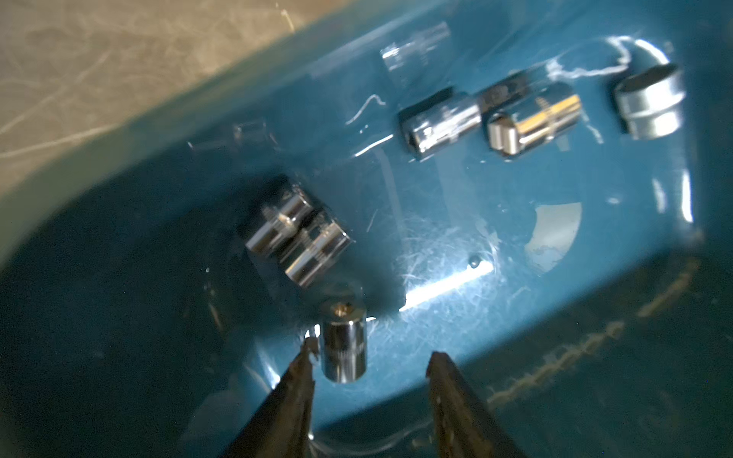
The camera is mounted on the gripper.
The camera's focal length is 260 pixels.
- measured depth of pixel [578, 111]: 9.3cm.
- distance camera to pixel [236, 417]: 11.2cm.
- est. distance pixel [331, 342] to pixel [343, 223]: 4.4cm.
- pixel [331, 342] distance to camera: 10.1cm.
- deeper of pixel [247, 419] and pixel [293, 213]: Pixel [247, 419].
- pixel [403, 136] observed depth: 10.1cm.
- straight-line distance pixel [293, 213] to pixel [578, 111]: 10.8cm.
- pixel [343, 223] depth value: 10.5cm.
